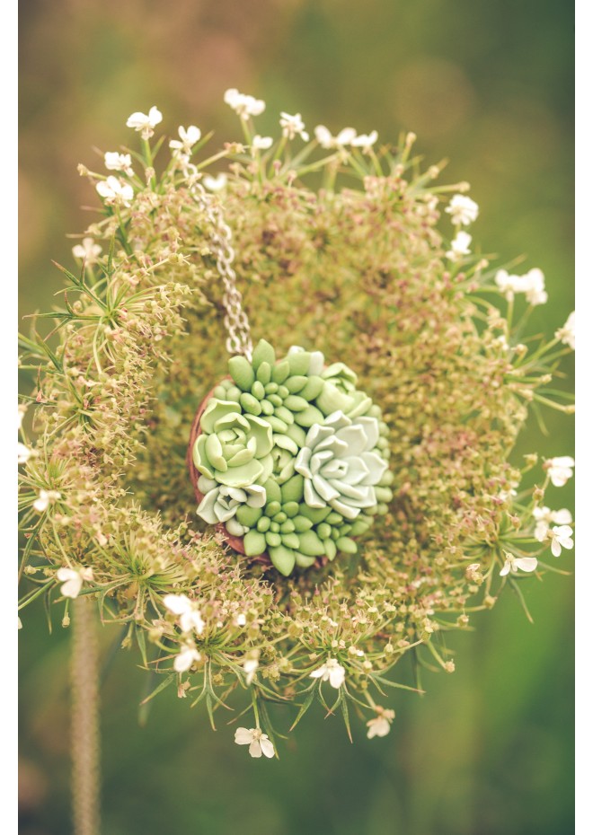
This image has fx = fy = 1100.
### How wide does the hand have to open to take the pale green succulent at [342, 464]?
1.1cm wide.

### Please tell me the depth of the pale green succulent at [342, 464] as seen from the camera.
Depth: 13.6cm.

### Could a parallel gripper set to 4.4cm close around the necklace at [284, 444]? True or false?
True.

